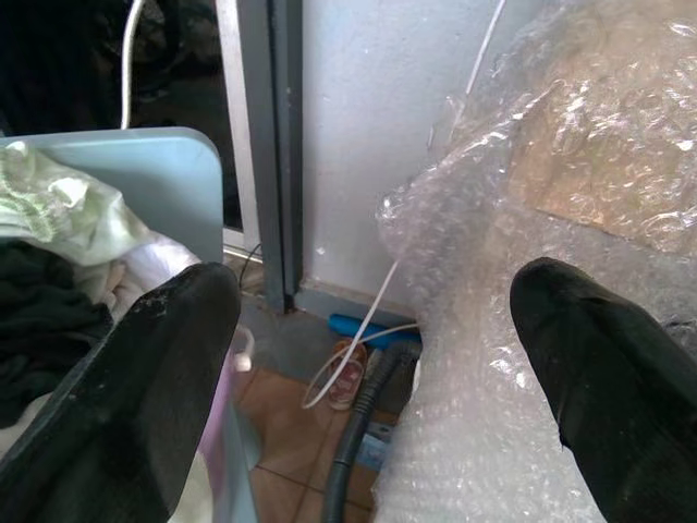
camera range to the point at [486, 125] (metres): 0.144
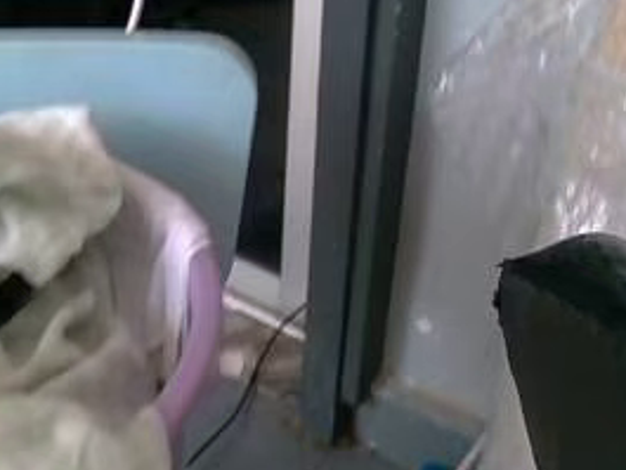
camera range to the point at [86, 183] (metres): 0.496
